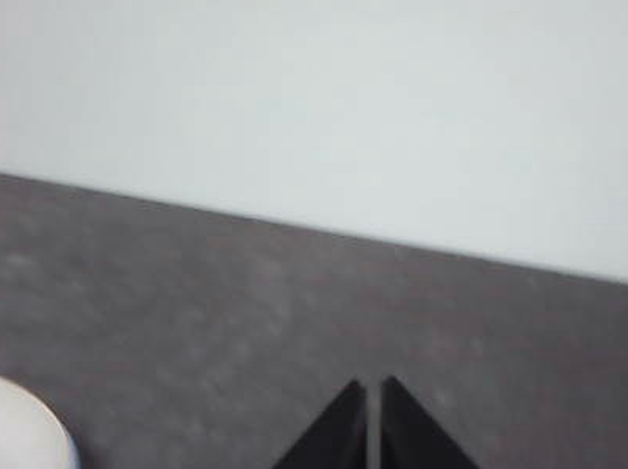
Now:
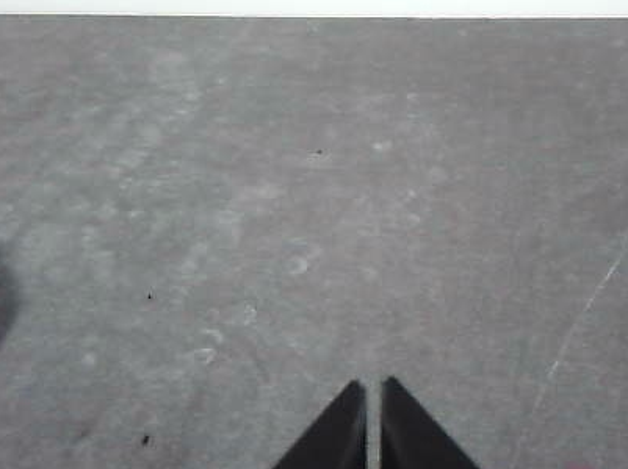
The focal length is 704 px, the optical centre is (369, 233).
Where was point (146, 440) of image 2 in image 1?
out of view
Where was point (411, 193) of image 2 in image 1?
hidden
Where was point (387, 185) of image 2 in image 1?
hidden
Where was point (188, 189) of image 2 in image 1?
[268, 418]
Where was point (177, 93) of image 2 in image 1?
[270, 307]
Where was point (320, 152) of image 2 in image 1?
hidden
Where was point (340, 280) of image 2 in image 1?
out of view
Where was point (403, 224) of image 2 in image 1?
out of view
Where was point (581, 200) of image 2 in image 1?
out of view
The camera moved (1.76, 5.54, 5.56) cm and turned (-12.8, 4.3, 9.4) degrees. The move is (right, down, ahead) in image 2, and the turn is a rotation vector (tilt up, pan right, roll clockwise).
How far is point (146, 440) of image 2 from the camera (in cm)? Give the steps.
Same point in image 1: out of view, so can't triangulate
Depth by eye: about 26.2 cm
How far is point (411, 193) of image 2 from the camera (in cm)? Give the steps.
Same point in image 1: hidden, so can't triangulate
Depth by eye: about 41.3 cm
